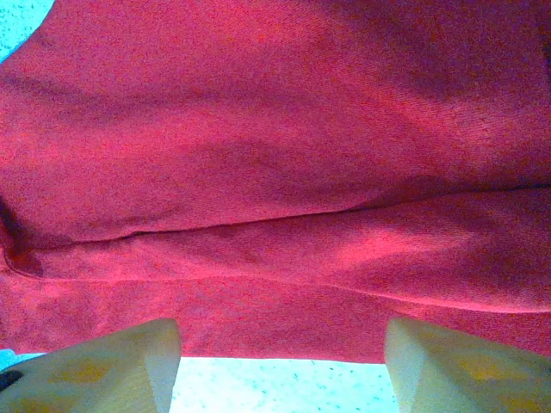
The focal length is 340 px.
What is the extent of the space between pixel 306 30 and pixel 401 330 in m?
0.100

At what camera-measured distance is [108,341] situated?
0.077 metres

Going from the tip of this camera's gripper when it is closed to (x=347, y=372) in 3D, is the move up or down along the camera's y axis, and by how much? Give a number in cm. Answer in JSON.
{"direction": "down", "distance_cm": 4.5}

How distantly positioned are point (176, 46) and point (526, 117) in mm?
136

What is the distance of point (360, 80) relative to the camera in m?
0.113

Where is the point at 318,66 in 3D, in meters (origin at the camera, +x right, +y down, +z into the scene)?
(0.015, -0.051, 0.120)

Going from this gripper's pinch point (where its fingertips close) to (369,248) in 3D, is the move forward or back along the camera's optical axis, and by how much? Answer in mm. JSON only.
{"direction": "forward", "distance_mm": 27}

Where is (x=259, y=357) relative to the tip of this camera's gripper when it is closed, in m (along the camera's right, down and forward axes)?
(-0.011, 0.050, 0.099)

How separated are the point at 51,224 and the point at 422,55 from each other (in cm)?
27.1

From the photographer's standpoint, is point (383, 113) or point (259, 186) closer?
point (383, 113)

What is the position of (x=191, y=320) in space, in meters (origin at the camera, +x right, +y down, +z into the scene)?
(-0.054, 0.070, 0.213)

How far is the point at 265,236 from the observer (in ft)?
0.484

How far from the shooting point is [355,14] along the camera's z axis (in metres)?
0.107

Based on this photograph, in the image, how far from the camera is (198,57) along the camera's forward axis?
146 millimetres

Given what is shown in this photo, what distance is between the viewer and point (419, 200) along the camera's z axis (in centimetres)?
11.6

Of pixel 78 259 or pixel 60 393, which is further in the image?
pixel 78 259

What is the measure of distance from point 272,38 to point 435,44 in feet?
0.188

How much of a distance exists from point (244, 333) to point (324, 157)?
11.6cm

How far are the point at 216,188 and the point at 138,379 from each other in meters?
0.101

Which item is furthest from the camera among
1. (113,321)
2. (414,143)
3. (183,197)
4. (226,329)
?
(113,321)

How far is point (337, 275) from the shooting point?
13.2 cm

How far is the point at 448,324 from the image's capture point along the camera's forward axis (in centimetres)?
13.0

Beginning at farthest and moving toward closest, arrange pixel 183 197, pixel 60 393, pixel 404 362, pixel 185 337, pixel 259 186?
pixel 185 337 > pixel 183 197 > pixel 259 186 > pixel 404 362 > pixel 60 393

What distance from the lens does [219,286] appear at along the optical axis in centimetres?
18.9

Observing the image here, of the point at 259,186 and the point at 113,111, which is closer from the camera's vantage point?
the point at 259,186

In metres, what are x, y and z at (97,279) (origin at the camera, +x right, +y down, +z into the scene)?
(-0.129, 0.050, 0.242)

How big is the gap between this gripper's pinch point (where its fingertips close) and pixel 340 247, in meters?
0.044
